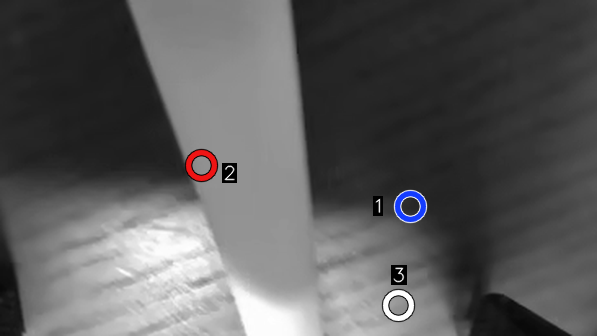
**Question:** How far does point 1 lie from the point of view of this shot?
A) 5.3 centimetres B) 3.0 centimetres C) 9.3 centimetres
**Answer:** C

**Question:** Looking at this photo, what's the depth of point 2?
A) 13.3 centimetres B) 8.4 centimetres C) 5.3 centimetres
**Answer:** B

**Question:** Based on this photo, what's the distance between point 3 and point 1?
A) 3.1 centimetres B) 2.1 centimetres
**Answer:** B

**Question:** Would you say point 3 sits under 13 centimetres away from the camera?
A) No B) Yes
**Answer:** B

